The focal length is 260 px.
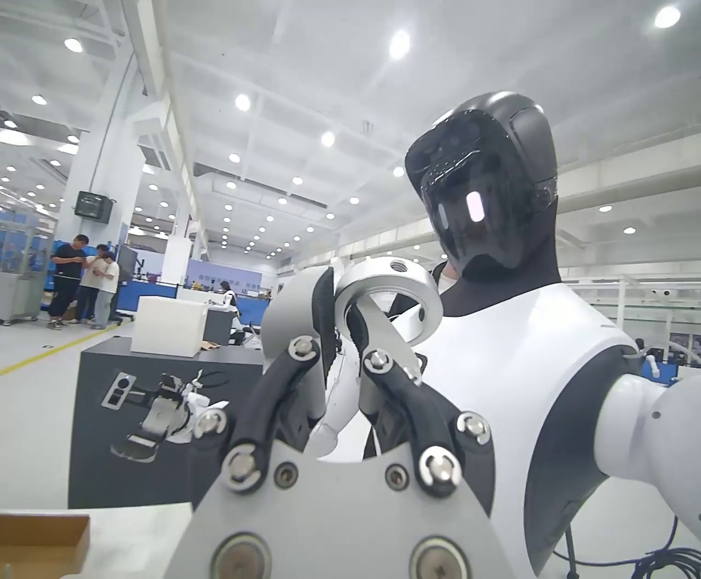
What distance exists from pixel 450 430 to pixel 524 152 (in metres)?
0.331

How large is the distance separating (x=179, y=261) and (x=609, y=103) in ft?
30.140

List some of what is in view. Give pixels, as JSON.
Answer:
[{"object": "metal ring", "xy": [372, 274]}]

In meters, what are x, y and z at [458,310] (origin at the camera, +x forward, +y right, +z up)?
(0.343, 0.153, -0.023)

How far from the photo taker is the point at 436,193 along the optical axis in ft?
1.161

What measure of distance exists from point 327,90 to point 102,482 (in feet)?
17.144

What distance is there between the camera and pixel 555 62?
3209 mm

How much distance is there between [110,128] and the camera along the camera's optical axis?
4116 mm

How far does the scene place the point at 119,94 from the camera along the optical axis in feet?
13.261

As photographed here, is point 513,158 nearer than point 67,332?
Yes

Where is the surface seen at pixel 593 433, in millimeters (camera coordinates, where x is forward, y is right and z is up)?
(214, 224, -125)

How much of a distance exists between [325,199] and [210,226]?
11.286ft

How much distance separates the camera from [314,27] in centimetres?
327.6

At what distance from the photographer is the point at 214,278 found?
23.370 ft

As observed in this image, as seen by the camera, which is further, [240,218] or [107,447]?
[240,218]

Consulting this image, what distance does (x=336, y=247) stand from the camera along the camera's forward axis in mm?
8670

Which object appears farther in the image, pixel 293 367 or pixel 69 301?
pixel 69 301

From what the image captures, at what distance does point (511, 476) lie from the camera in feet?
0.731
